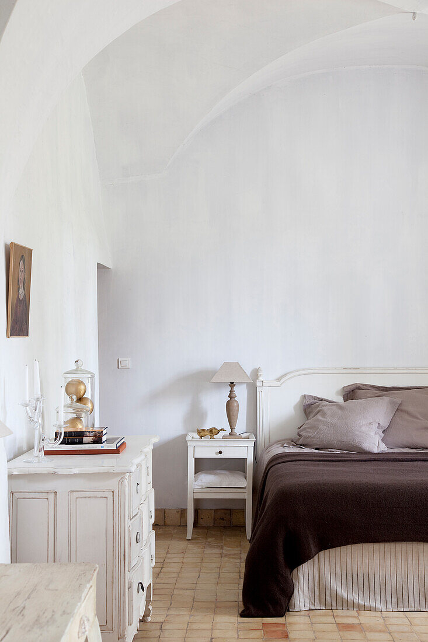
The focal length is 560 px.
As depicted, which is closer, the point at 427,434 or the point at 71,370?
the point at 71,370

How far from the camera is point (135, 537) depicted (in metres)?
2.34

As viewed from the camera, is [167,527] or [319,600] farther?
[167,527]

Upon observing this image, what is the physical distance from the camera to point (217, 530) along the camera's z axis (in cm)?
418

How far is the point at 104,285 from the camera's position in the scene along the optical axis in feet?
14.4

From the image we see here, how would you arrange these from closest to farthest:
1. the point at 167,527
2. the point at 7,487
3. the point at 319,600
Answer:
the point at 7,487 → the point at 319,600 → the point at 167,527

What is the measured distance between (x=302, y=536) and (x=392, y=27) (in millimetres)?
3215

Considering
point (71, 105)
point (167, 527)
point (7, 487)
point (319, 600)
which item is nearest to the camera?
point (7, 487)

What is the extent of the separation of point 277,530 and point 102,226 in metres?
2.53

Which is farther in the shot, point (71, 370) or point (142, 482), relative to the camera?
point (71, 370)

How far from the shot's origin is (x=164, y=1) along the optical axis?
2.09 meters

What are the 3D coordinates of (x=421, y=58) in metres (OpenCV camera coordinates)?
(1.56, -1.97, 4.23)

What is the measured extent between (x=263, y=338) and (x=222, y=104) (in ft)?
5.83

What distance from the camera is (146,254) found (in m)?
4.39

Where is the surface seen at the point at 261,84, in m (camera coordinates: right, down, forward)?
(0.36, -1.79, 4.29)

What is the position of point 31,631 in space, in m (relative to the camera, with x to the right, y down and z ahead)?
(-0.36, 0.61, 1.12)

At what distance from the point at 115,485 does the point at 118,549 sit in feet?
0.80

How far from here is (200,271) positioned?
14.4 ft

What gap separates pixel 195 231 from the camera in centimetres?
439

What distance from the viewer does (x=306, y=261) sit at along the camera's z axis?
4375mm

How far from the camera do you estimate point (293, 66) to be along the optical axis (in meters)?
4.16

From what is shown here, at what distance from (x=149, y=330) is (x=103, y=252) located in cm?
70

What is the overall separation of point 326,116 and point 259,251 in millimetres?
1182
